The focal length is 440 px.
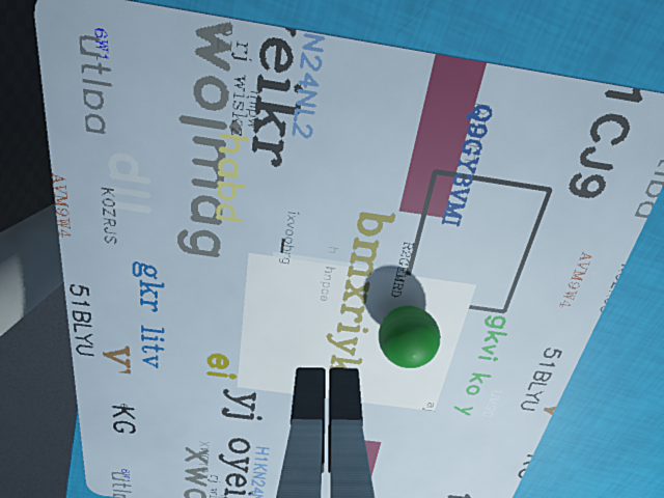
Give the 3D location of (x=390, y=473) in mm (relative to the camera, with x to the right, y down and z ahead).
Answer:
(49, 187, 362)

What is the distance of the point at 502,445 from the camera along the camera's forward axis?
0.348 m

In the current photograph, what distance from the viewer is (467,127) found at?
0.809 ft

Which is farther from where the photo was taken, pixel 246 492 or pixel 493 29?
pixel 246 492

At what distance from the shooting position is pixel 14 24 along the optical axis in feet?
1.885

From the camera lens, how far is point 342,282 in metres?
0.288

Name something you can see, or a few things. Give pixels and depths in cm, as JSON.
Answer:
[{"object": "ball", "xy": [409, 337], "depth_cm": 26.2}]

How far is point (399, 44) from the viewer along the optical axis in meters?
0.230

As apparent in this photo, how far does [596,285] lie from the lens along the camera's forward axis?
0.946ft

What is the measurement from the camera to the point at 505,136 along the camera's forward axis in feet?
0.816

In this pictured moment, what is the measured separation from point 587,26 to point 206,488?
423 mm

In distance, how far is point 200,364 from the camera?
316 millimetres

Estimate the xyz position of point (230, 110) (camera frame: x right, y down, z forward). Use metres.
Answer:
(-0.056, -0.077, 0.243)

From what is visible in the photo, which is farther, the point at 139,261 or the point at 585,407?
the point at 585,407

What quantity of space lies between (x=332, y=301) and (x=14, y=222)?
0.667 metres

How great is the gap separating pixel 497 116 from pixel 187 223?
194 mm

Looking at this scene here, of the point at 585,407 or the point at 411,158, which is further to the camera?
the point at 585,407

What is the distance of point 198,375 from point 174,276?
3.23 inches
